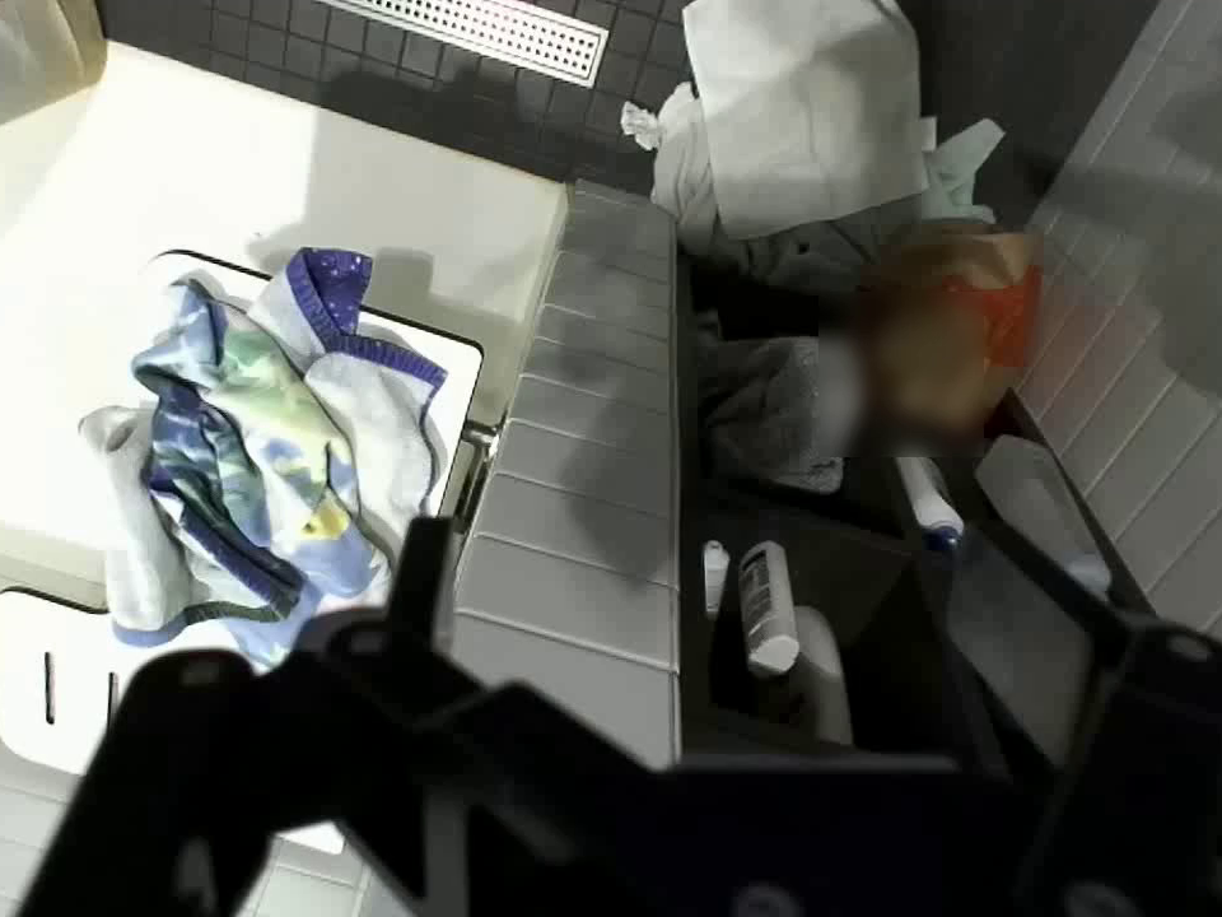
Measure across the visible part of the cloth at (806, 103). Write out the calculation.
True size ≈ 24.4 cm
Edge pixels: (705, 123), (918, 82)
Apparent size = √((918 − 705)² + (123 − 82)²) = 217 px
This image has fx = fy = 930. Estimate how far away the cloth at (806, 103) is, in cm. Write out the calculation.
Distance from the camera = focal length × true size ÷ apparent size = 930 × 24.4 ÷ 217 = 104.6 cm
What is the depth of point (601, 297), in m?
0.940
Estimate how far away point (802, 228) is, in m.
1.113
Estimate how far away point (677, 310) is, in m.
1.005
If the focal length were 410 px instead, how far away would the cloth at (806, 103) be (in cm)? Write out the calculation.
Distance from the camera = focal length × true size ÷ apparent size = 410 × 24.4 ÷ 217 = 46.1 cm
